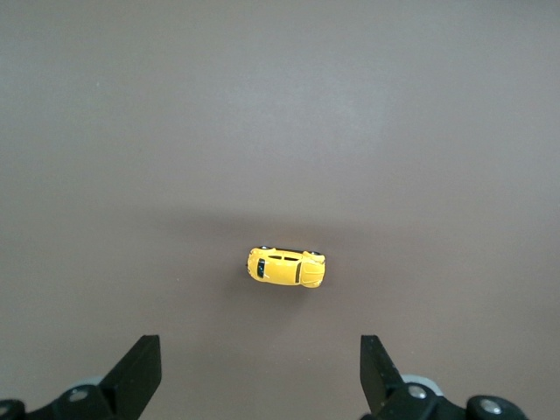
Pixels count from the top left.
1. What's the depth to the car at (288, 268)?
44.0 cm
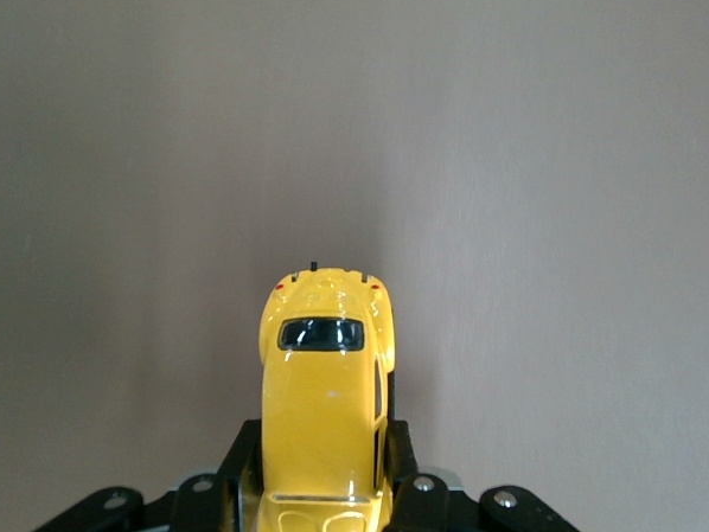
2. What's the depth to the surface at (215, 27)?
20.1 cm
